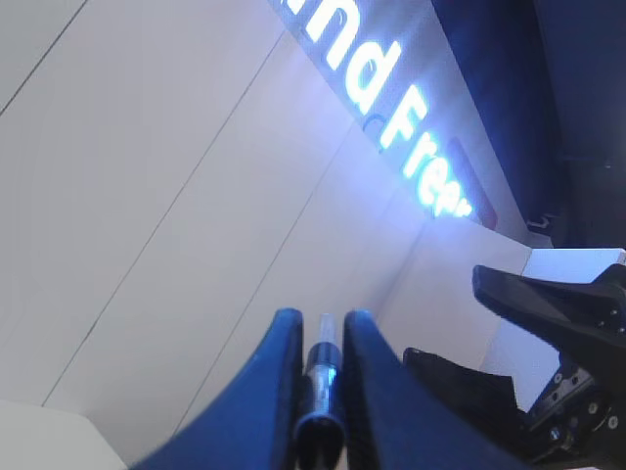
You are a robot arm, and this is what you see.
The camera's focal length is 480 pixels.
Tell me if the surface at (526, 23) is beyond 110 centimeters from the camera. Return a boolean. True
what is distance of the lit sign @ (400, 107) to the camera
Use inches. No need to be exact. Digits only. 79
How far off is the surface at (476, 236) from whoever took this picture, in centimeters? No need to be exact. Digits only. 162
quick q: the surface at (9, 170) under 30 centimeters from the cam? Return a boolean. False
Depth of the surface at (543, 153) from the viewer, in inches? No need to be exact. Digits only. 117
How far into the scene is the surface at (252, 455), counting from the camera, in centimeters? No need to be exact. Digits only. 6
